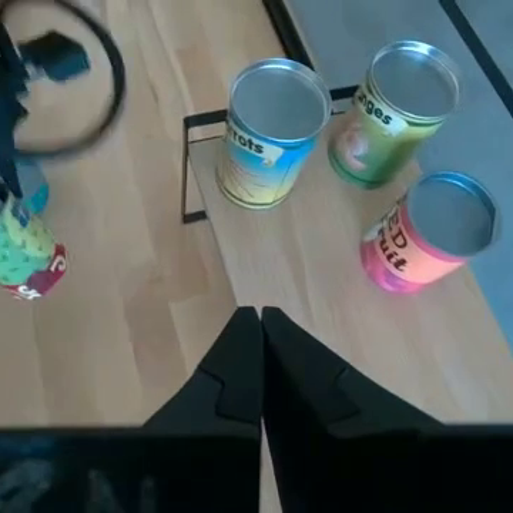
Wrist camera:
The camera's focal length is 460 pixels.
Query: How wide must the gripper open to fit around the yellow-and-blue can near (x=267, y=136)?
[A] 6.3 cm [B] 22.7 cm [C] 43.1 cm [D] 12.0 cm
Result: [A] 6.3 cm
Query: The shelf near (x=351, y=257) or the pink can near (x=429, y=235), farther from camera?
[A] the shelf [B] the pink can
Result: [A] the shelf
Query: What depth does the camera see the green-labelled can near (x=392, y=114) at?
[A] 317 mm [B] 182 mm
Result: [A] 317 mm
